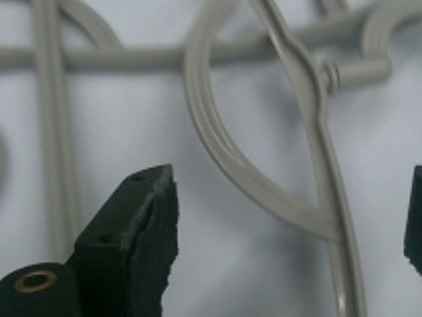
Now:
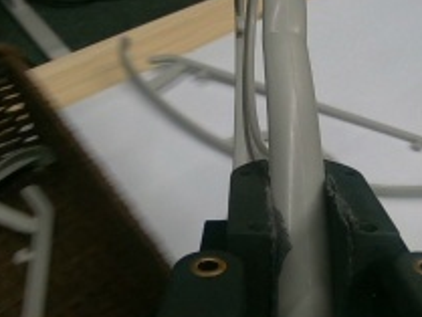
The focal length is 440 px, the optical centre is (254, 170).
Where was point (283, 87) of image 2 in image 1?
moved
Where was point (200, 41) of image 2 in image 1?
out of view
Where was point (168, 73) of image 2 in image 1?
out of view
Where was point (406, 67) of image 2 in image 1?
out of view
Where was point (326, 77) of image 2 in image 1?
out of view
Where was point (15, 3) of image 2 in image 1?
out of view
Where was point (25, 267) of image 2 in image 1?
out of view
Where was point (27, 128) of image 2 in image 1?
out of view
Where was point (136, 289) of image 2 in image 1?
out of view
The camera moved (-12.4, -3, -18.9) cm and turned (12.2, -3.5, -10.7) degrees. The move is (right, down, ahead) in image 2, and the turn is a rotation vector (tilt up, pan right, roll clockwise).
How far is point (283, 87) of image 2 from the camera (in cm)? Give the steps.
In image 1: it moved, so can't triangulate
Estimated depth: about 10.9 cm
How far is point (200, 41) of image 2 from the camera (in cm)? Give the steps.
In image 1: out of view, so can't triangulate
Estimated depth: about 53.2 cm
